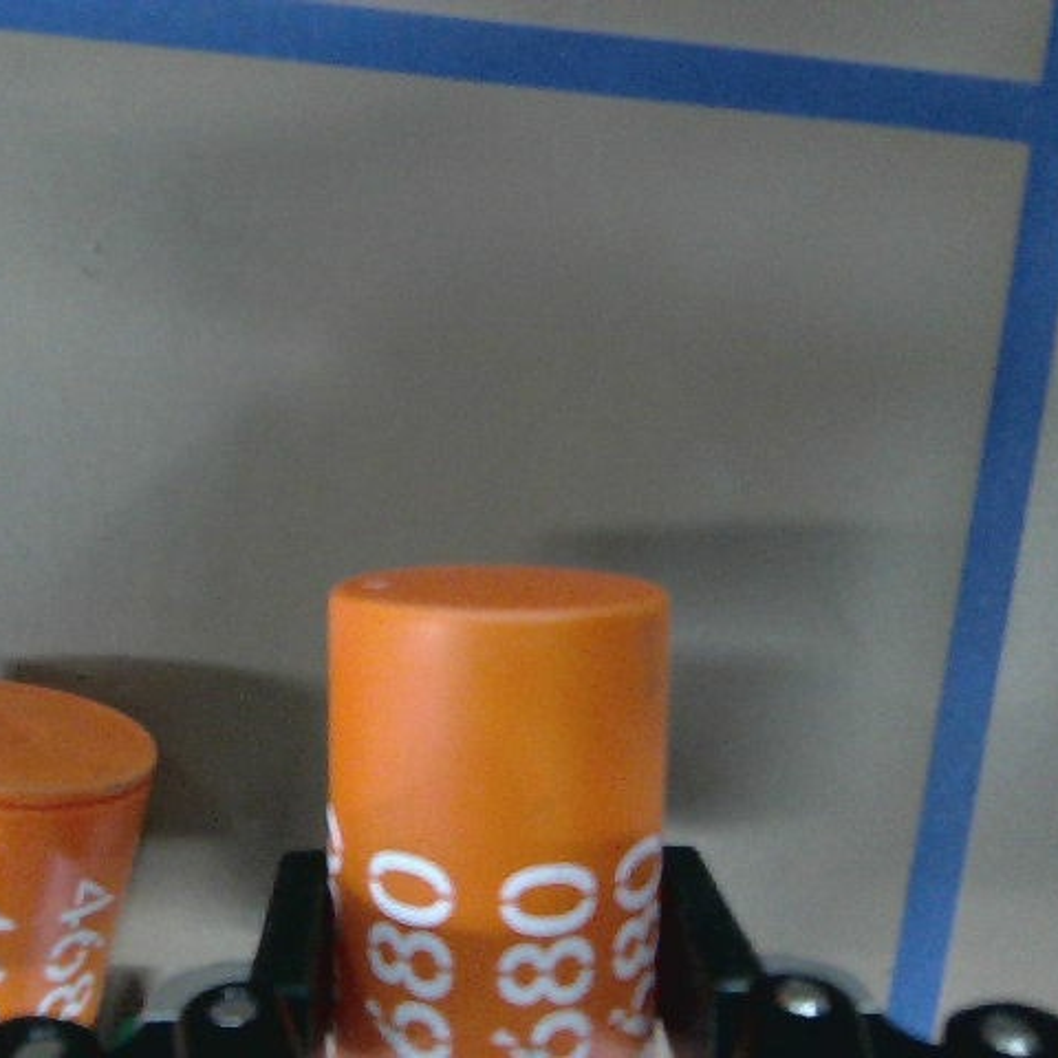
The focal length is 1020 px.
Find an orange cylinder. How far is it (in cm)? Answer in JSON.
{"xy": [499, 693], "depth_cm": 12.0}
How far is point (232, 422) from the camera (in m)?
0.180
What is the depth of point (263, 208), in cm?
17.5
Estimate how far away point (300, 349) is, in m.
0.178
